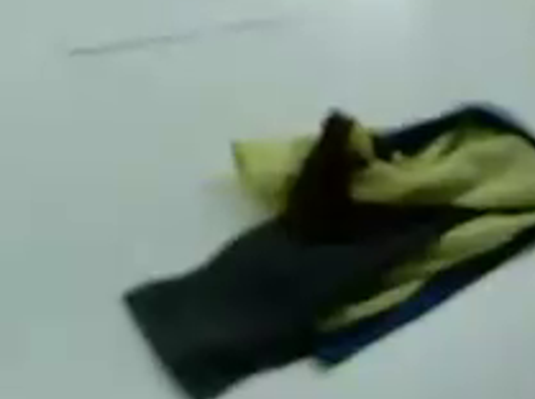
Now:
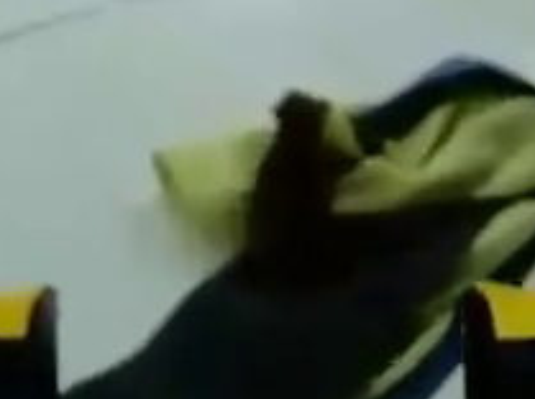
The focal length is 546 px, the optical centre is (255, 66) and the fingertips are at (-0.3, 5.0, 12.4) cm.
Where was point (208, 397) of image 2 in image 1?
[236, 300]
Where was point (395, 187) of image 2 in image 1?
[394, 186]
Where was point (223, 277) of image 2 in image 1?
[266, 227]
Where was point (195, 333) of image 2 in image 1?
[237, 261]
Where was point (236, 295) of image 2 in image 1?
[271, 241]
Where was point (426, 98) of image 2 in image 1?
[438, 128]
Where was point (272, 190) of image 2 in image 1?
[310, 176]
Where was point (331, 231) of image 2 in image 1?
[347, 210]
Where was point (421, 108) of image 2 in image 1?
[432, 135]
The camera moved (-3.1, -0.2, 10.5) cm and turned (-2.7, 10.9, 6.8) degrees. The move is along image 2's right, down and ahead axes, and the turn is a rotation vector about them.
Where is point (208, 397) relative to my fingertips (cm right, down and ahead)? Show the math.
In image 1: (236, 300)
Lens distortion: too large to triangulate
Estimated depth: about 16.9 cm
Right of the camera: about -1.7 cm
Down from the camera: about 11.9 cm
From the fingertips = (right, down, depth) - fingertips = (-1.7, 11.9, 16.9) - (-0.3, 5.0, 12.4) = (-1.4, 6.9, 4.5) cm
Between the fingers? no
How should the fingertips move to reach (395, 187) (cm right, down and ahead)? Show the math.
In image 1: (394, 186)
Lens distortion: small
Corrected for the turn = (394, 186) rotated by (2.7, -10.9, -6.8) degrees = (298, 145)
Shift in x = 298 - 395 = -97 px
Pixels from centre = 298 - 255 = 43 px
Depth = (focal length * move right - pixels from centre * move ahead) / shift = (546 * (-3.1) - 43 * 10.5) / (-97) = (-1692.6 - 451.5) / (-97) = -2144.1 / (-97) = 22.1 cm
Right of the camera: about 5.9 cm
Down from the camera: about 5.1 cm
From the fingertips = (right, down, depth) - fingertips = (5.9, 5.1, 22.1) - (-0.3, 5.0, 12.4) = (6.2, 0.1, 9.7) cm
Between the fingers? no
